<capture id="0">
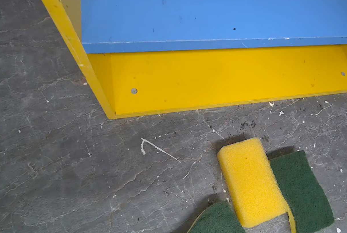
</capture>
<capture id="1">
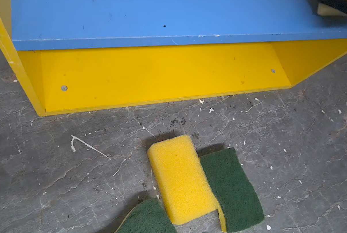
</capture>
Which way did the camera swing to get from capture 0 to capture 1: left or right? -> right
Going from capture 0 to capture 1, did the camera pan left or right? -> right
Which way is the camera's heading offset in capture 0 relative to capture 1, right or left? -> left
